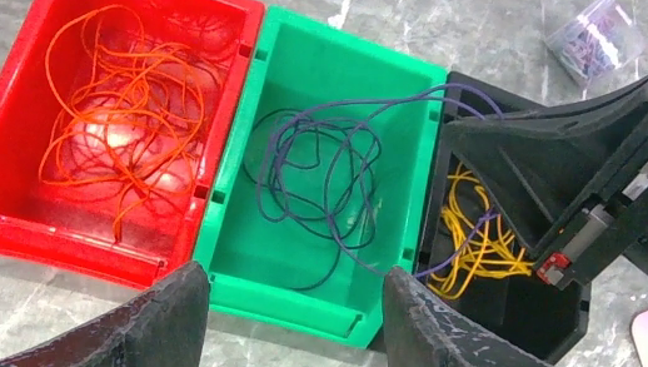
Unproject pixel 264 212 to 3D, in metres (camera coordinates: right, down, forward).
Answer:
(-0.041, 0.020, 0.373)

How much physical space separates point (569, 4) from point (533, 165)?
318 mm

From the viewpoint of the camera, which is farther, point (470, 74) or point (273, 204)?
point (470, 74)

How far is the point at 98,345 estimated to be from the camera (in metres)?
0.084

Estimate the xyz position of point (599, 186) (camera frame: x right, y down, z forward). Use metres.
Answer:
(0.107, 0.001, 0.211)

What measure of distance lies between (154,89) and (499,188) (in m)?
0.240

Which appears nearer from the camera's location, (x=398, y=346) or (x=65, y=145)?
(x=398, y=346)

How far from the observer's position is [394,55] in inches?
13.43

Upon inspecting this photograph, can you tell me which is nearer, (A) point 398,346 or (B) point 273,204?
(A) point 398,346

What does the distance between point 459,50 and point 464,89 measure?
118 mm

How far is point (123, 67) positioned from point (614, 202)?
31.0cm

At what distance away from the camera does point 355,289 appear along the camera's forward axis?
36.2 centimetres

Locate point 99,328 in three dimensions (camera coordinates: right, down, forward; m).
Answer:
(-0.039, 0.025, 0.092)

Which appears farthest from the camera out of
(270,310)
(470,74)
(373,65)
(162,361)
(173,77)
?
(470,74)

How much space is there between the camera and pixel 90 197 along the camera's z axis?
346 millimetres

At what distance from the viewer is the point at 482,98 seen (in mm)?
355

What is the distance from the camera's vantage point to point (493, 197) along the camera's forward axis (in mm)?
273

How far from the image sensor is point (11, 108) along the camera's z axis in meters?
0.283

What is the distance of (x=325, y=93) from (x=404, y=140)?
6.9 centimetres

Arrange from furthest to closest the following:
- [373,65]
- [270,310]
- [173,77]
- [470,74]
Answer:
[470,74] → [173,77] → [373,65] → [270,310]

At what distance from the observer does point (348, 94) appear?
1.254ft

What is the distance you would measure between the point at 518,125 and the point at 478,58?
0.226 metres

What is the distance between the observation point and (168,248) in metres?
0.351
